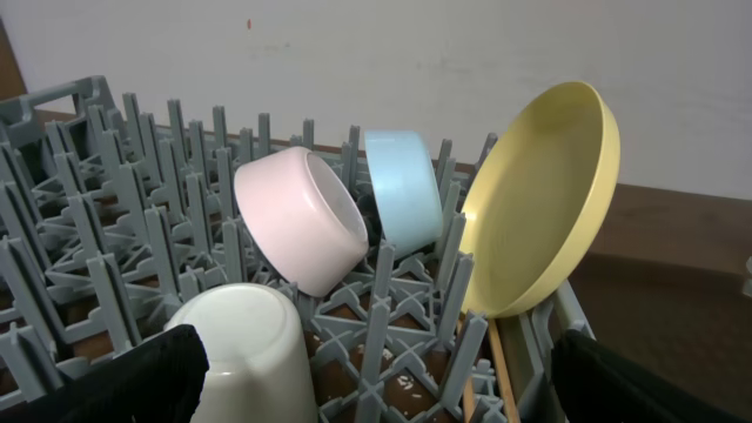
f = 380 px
fingers to the light blue bowl at pixel [401, 168] how far
(A) 2 inches
(B) 4 inches
(C) 8 inches
(C) 8 inches

